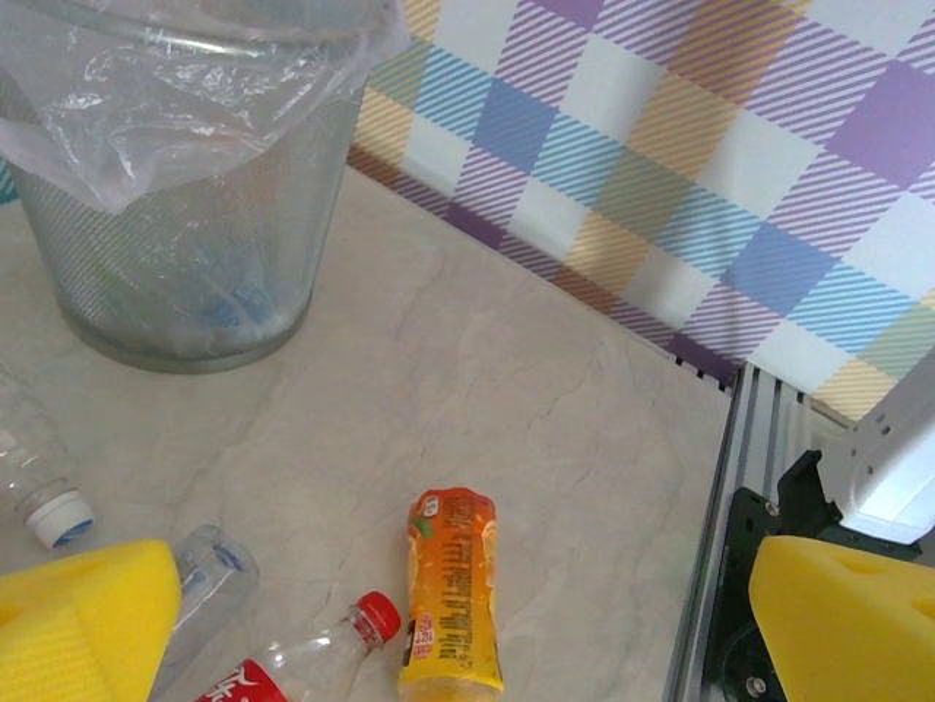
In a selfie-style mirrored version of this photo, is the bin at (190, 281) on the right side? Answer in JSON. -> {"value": "yes"}
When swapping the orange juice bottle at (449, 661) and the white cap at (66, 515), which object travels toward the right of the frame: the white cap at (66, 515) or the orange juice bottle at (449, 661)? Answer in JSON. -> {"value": "the white cap"}
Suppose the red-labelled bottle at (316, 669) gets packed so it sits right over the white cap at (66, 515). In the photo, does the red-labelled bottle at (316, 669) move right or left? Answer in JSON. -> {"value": "left"}
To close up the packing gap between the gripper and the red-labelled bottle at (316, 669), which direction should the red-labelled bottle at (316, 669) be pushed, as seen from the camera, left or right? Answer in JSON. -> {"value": "right"}
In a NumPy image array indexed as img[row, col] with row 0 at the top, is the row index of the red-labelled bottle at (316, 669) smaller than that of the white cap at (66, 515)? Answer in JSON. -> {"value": "no"}
